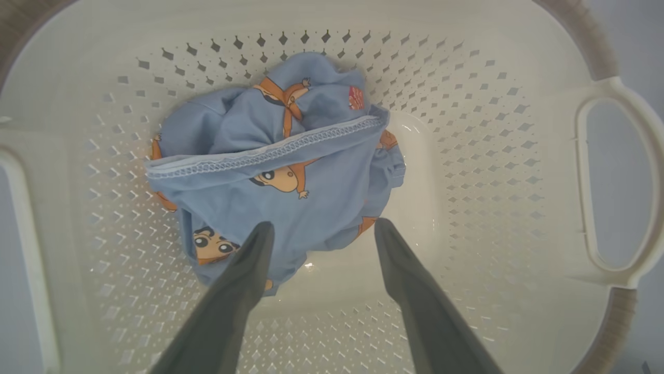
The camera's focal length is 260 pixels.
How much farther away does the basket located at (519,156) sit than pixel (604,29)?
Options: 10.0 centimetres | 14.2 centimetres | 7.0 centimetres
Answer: 7.0 centimetres
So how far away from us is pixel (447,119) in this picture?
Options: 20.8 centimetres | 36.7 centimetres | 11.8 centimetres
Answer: 20.8 centimetres
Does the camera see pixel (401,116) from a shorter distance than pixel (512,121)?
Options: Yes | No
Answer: No
